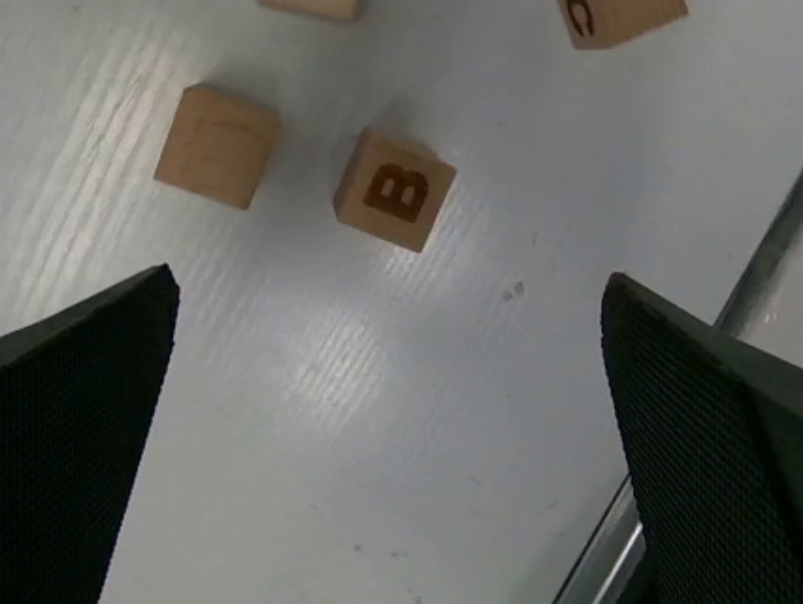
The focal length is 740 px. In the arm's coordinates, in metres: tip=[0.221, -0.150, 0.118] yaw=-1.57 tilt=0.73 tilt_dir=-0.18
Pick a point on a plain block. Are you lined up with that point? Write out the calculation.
Plain block: at (221, 142)
Going straight down, the gripper lands at: (355, 210)
Offset right in the picture: about -0.041 m
Offset up in the picture: about 0.022 m
Picture right, in the arm's axes = (cos(yaw), sin(yaw)) = (cos(-1.57), sin(-1.57)) = (0.001, -1.000)
Picture up, in the arm's axes = (-sin(yaw), cos(yaw)) = (1.000, 0.001)
Move = offset right * picture right + offset up * picture up = -0.041 * (0.001, -1.000) + 0.022 * (1.000, 0.001) = (0.022, 0.041) m
Goal = tip + move = (0.221, -0.150) + (0.022, 0.041) = (0.243, -0.109) m
Distance to move = sqrt(0.022^2 + 0.041^2) = 0.047 m
Lined up (within 0.02 m)? 0.047 >= 0.02, so no
